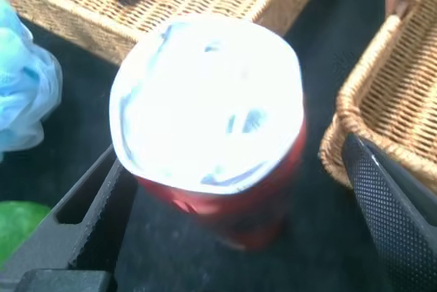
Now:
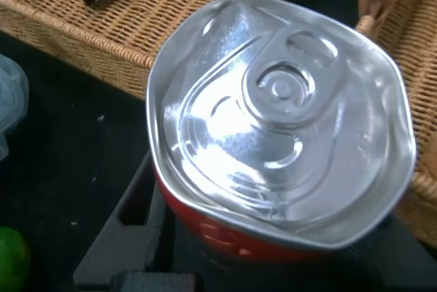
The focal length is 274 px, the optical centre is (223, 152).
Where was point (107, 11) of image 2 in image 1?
[136, 7]
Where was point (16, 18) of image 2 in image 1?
[54, 12]
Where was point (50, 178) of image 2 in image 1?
[81, 163]
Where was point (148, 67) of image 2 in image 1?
hidden
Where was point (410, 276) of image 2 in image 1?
on the gripper
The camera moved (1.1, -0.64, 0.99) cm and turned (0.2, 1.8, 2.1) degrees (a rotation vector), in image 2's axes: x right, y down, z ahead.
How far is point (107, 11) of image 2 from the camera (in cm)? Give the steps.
Match in image 1: (136, 7)
Lens distortion: small
With the camera's turn undone = (136, 7) rotated by (-0.2, -1.8, -2.1) degrees = (121, 10)
Disparity in x = 121 - 107 = 14 px
Pixels from centre = 121 - 223 = -102 px
Depth = (focal length · move right - pixels from centre · move ahead) / disparity = (274 · 1.1 - (-102) · 0.99) / 14 = (301.4 - (-100.98)) / 14 = 402.38 / 14 = 28.7 cm
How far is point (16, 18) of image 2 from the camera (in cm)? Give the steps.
Match in image 1: (54, 12)
Lens distortion: small
With the camera's turn undone = (54, 12) rotated by (-0.2, -1.8, -2.1) degrees = (37, 17)
Disparity in x = 37 - 16 = 21 px
Pixels from centre = 37 - 223 = -186 px
Depth = (focal length · move right - pixels from centre · move ahead) / disparity = (274 · 1.1 - (-186) · 0.99) / 21 = (301.4 - (-184.14)) / 21 = 485.54 / 21 = 23.1 cm
